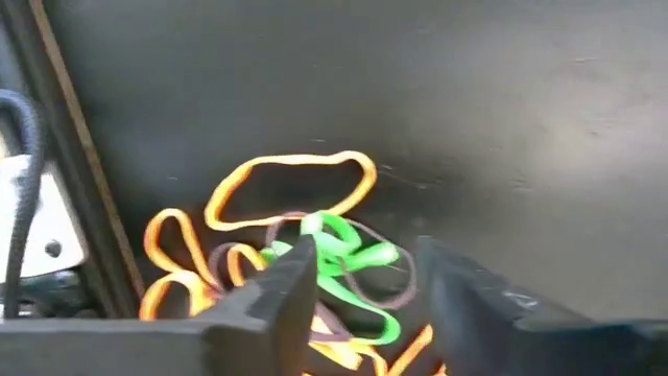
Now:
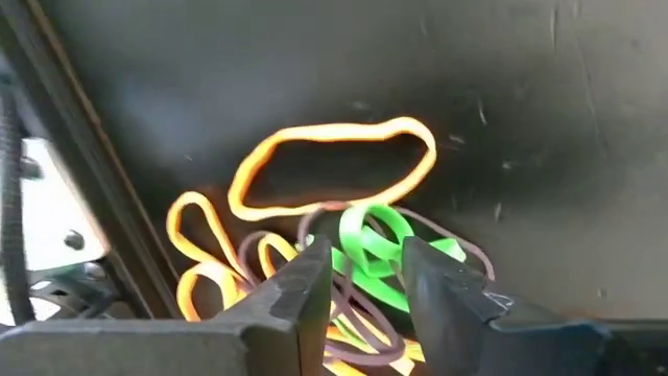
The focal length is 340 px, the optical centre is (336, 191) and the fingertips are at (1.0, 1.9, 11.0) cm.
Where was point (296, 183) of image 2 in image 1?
[264, 199]
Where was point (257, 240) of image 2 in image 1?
[226, 249]
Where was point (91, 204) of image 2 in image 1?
[78, 216]
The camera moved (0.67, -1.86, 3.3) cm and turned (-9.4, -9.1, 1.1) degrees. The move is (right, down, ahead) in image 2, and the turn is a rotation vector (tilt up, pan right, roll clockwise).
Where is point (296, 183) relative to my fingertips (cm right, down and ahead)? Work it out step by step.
Match in image 1: (264, 199)
Lens distortion: small
With the camera's turn undone = (264, 199) rotated by (9.4, 9.1, -1.1) degrees = (318, 144)
Shift in y = 144 - 183 = -39 px
Pixels from centre = 144 - 191 = -47 px
Depth = (focal length × move down - pixels from centre × move ahead) / shift = (340 × (-1.86) - (-47) × 3.3) / (-39) = (-632.4 - (-155.1)) / (-39) = -477.3 / (-39) = 12.2 cm
Right of the camera = (x - centre x) × depth / focal length = (296 - 336) × 12.2 / 340 = -1.4 cm
Down from the camera = (y - centre y) × depth / focal length = (183 - 191) × 12.2 / 340 = -0.3 cm
From the fingertips = (right, down, depth) - fingertips = (-1.4, -0.3, 12.2) - (1.0, 1.9, 11.0) = (-2.4, -2.2, 1.2) cm
Would the fingertips close on that exact spot? no
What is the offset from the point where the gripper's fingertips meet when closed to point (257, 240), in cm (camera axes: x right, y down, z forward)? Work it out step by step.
Match in image 1: (226, 249)
Lens distortion: small
With the camera's turn undone = (226, 249) rotated by (9.4, 9.1, -1.1) degrees = (285, 193)
Shift in y = 193 - 240 = -47 px
Pixels from centre = 193 - 191 = 2 px
Depth = (focal length × move down - pixels from centre × move ahead) / shift = (340 × (-1.86) - 2 × 3.3) / (-47) = (-632.4 - 6.6) / (-47) = -639 / (-47) = 13.6 cm
Right of the camera = (x - centre x) × depth / focal length = (257 - 336) × 13.6 / 340 = -3.2 cm
Down from the camera = (y - centre y) × depth / focal length = (240 - 191) × 13.6 / 340 = 2.0 cm
From the fingertips = (right, down, depth) - fingertips = (-3.2, 2.0, 13.6) - (1.0, 1.9, 11.0) = (-4.2, 0.1, 2.6) cm
Would the fingertips close on that exact spot? no
